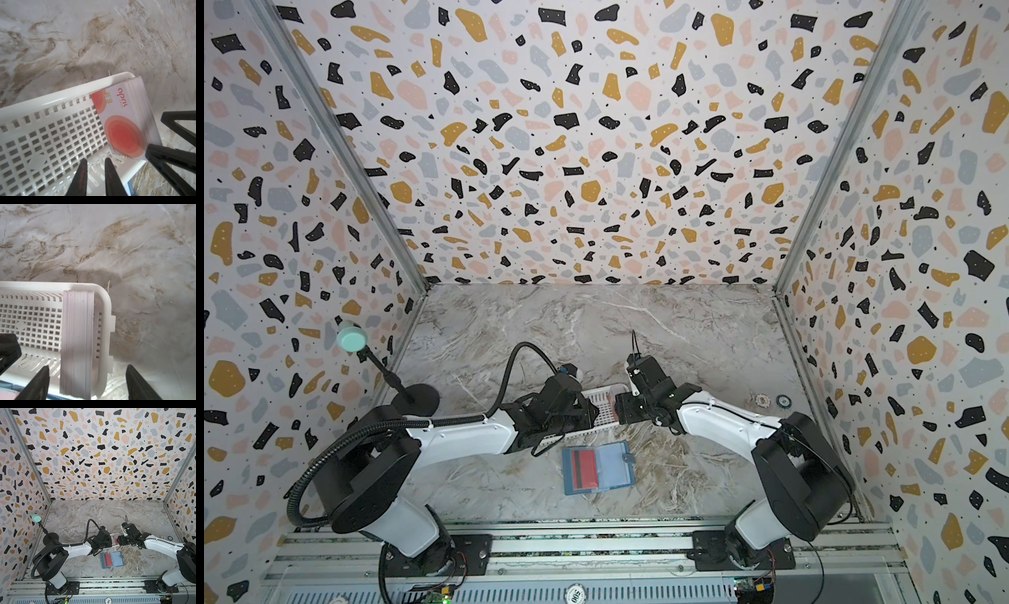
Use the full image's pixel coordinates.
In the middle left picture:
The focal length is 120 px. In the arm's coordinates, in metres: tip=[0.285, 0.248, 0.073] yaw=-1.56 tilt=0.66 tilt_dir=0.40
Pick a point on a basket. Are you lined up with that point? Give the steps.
Basket: pixel (14, 285)
Where the gripper would land if lowered straight down: (86, 372)
Offset right in the picture ≈ -0.091 m
Offset up in the picture ≈ 0.079 m
Picture right, in the arm's axes = (cos(yaw), sin(yaw)) = (cos(-1.56), sin(-1.56)) = (0.011, -1.000)
Picture up, in the arm's axes = (-sin(yaw), cos(yaw)) = (1.000, 0.011)
Move = offset right × picture right + offset up × picture up = -0.091 × (0.011, -1.000) + 0.079 × (1.000, 0.011) = (0.078, 0.092) m
Target = tip + move = (0.285, 0.248) + (0.078, 0.092) = (0.363, 0.340) m
Length of the move = √(0.078² + 0.092²) = 0.121 m
Lined up (within 0.02 m)? 0.121 ≥ 0.02, so no
